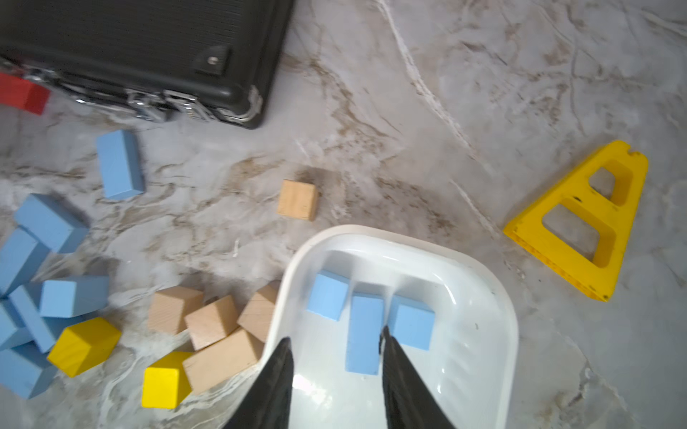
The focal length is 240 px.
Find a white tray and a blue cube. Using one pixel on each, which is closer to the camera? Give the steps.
White tray: pixel (466, 368), depth ~ 19.4 cm
Blue cube: pixel (118, 151), depth ~ 23.9 cm
Compare the depths: 19.4 < 23.9
Answer: white tray
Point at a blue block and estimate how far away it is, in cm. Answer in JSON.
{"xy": [366, 325], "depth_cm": 20.6}
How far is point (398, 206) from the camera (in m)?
0.236
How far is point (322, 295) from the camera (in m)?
0.197
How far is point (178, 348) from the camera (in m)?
0.233
